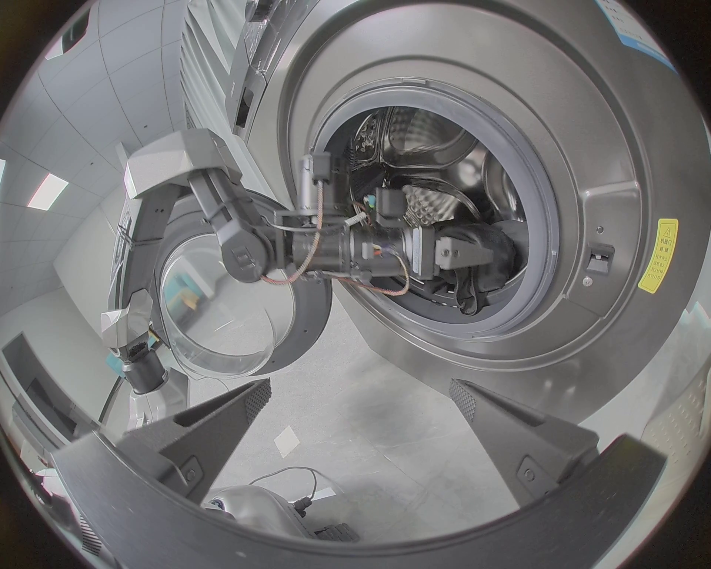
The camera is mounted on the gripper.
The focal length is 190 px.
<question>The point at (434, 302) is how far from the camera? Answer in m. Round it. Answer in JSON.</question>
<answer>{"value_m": 0.32}</answer>
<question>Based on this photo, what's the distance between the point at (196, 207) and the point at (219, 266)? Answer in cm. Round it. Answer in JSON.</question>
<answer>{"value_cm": 12}</answer>
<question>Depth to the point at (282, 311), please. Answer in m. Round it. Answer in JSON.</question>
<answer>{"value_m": 0.39}</answer>
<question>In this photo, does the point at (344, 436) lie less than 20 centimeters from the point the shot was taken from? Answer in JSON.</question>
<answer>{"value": false}</answer>
